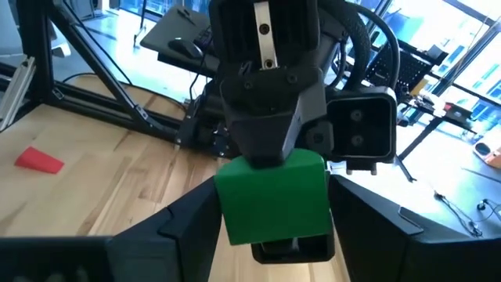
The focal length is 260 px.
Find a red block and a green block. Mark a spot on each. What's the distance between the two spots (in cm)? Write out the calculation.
Red block: at (34, 160), depth ≈ 44.0 cm
Green block: at (274, 200), depth ≈ 9.1 cm
Gap in the image plane ≈ 39.3 cm
Depth gap = 44.0 - 9.1 = 34.9 cm
Total distance = √(gap in the image plane² + depth gap²) = √(39.3² + 34.9²) = 52.6 cm
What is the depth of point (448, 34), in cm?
366.0
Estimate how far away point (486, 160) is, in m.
4.487
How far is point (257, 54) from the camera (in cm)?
15.9
